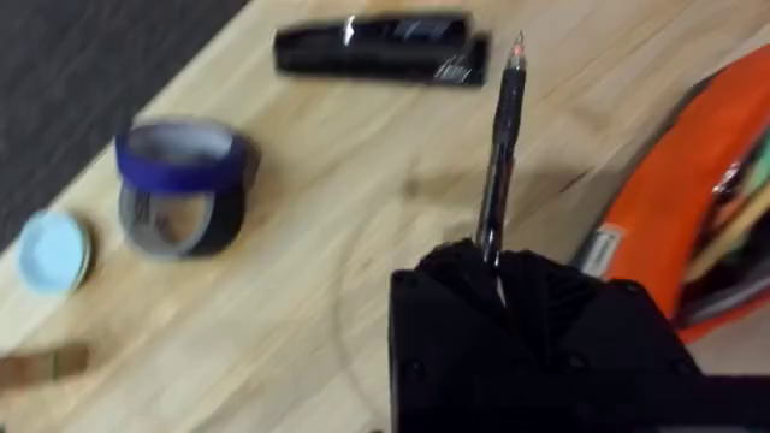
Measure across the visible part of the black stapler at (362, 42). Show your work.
Actual size ≈ 17.3 cm
Endpoints: (276, 36), (487, 51)
Size in the image = √((487 − 276)² + (51 − 36)²) = 212 px
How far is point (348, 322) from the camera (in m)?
0.373
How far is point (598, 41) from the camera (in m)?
0.339
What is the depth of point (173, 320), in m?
0.413
